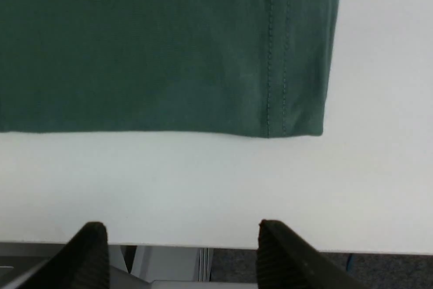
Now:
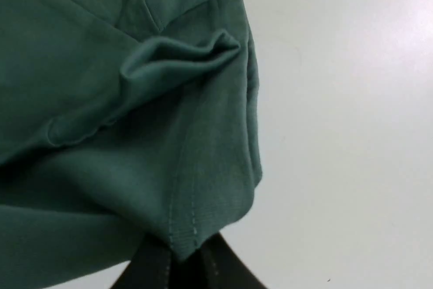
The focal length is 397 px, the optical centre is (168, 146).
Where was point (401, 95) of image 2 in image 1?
out of view
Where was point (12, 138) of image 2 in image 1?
out of view
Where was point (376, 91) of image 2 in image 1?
out of view
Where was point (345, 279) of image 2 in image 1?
out of view
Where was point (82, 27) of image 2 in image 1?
out of view
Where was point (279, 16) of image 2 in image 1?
out of view
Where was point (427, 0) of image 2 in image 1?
out of view
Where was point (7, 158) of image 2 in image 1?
out of view
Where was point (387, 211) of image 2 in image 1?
out of view
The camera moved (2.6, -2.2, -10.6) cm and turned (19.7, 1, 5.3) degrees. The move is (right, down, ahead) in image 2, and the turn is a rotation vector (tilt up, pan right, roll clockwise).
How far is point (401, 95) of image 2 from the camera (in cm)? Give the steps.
In image 1: out of view, so can't triangulate
Depth ≈ 27.0 cm
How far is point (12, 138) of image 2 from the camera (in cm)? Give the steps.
In image 1: out of view, so can't triangulate
Depth ≈ 20.4 cm
